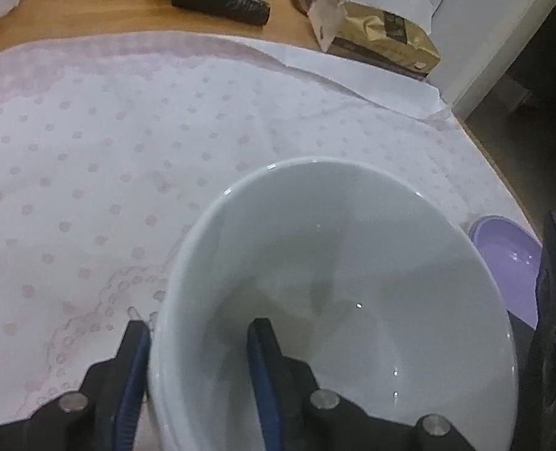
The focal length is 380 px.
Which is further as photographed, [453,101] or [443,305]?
[453,101]

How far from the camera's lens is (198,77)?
11.71 inches

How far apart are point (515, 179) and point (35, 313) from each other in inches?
85.72

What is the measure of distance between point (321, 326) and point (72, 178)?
0.163m

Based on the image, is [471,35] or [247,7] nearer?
[247,7]

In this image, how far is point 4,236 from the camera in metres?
0.161

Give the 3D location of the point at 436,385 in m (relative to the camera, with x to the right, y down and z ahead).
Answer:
(0.067, 0.062, 0.133)

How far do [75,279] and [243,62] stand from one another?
25.6 centimetres

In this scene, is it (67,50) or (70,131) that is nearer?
(70,131)

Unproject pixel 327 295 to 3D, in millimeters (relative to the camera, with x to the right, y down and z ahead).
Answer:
(21, 28, 153)

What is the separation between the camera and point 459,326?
0.436ft

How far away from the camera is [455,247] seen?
0.443ft

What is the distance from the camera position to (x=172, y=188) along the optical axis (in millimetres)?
224

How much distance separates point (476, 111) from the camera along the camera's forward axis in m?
2.031

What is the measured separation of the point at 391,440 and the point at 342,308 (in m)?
0.084

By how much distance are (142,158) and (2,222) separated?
0.319 ft

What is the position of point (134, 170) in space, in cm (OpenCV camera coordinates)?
(-8.8, -3.5, 21.9)

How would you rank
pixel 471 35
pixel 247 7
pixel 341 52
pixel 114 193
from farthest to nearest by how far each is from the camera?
1. pixel 471 35
2. pixel 341 52
3. pixel 247 7
4. pixel 114 193

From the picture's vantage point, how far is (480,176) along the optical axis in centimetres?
43.1

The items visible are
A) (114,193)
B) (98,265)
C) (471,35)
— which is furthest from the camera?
(471,35)

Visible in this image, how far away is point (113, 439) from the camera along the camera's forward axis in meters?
0.062

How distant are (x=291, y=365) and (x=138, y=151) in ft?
0.599

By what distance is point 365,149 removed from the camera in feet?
1.111
